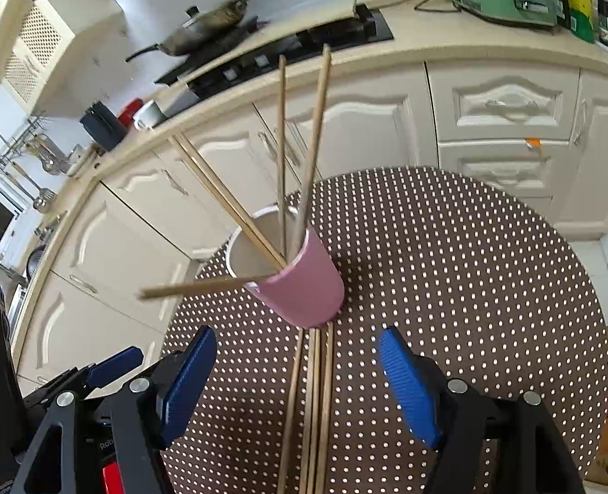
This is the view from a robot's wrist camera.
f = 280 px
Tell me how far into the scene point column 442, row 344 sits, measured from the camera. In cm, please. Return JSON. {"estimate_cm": 22.9}
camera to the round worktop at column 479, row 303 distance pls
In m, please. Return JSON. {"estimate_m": 0.233}
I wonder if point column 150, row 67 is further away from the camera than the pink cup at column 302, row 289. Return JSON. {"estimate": true}
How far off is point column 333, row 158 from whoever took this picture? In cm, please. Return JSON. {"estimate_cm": 71.5}
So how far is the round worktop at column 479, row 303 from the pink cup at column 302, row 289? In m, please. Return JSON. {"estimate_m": 0.176}
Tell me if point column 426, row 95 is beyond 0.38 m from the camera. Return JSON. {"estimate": true}
